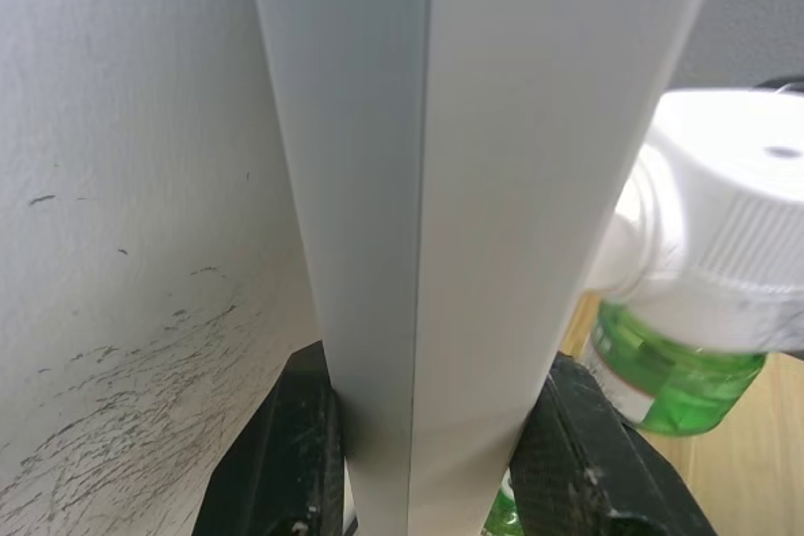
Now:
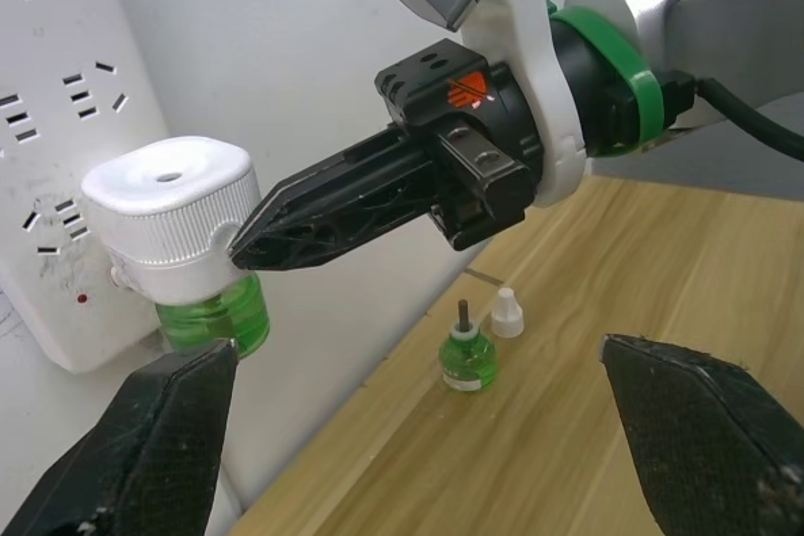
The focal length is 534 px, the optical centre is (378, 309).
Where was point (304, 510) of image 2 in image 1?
out of view
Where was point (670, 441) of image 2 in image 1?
on the gripper
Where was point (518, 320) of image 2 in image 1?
hidden
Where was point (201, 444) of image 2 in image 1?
on the gripper
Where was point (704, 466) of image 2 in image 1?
on the gripper
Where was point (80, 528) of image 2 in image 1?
on the gripper
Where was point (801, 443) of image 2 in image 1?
on the gripper
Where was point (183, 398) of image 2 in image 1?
on the gripper
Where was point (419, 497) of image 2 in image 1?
out of view
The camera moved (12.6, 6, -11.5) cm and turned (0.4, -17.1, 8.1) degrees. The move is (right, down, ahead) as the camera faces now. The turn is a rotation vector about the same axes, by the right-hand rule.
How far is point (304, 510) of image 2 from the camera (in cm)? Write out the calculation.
In image 1: out of view, so can't triangulate
Depth by eye ≈ 38.4 cm
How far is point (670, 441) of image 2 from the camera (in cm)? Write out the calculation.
In image 1: it moves with the camera, so can't triangulate
Depth by eye ≈ 8.0 cm
